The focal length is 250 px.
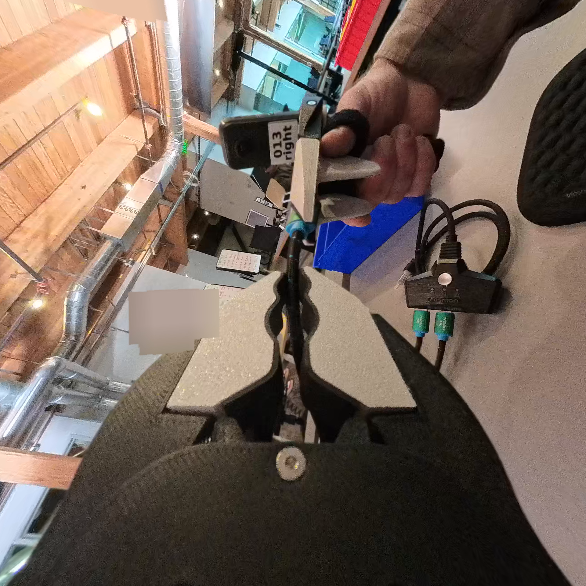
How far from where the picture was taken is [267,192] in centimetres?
271.7

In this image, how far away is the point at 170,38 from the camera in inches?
115.58

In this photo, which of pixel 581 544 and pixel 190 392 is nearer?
pixel 190 392

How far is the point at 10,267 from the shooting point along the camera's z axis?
2.464 meters

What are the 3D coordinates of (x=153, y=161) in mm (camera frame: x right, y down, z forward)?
(-2366, -2236, 4185)

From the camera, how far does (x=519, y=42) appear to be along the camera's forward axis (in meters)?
0.341

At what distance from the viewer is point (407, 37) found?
19.4 cm

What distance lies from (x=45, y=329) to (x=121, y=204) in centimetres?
196.9

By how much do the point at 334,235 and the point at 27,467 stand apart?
2.882 meters

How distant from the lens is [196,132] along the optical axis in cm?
421.9

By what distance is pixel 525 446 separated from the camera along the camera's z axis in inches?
8.08

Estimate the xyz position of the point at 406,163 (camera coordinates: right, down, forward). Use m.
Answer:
(0.090, -0.102, 0.194)

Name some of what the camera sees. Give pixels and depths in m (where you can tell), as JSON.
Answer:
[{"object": "black braided HDMI cable", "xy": [294, 304]}, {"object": "black switch", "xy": [450, 293], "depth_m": 0.281}, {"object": "blue bin", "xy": [364, 244], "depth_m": 0.542}]

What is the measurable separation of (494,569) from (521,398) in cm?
25.5

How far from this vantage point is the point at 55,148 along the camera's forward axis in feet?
9.230

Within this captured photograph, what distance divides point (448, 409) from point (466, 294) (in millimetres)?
257

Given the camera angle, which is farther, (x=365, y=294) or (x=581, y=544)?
(x=365, y=294)

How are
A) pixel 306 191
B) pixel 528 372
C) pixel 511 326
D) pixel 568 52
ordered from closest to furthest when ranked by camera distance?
pixel 306 191
pixel 528 372
pixel 511 326
pixel 568 52
